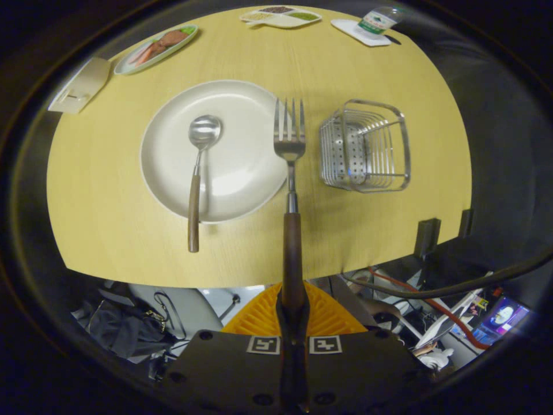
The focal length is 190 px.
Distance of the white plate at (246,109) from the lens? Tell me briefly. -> 8.9 inches, roughly.
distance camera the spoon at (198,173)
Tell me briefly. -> Roughly 8.5 inches from the viewpoint.
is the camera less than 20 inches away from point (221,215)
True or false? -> True.
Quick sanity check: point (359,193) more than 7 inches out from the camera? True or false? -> True.
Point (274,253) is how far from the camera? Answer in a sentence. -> It's roughly 10.6 inches from the lens.
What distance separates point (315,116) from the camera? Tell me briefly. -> Roughly 9.5 inches from the viewpoint.
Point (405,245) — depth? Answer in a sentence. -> It's 11.2 inches away.
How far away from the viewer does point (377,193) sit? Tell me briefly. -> 10.4 inches from the camera.
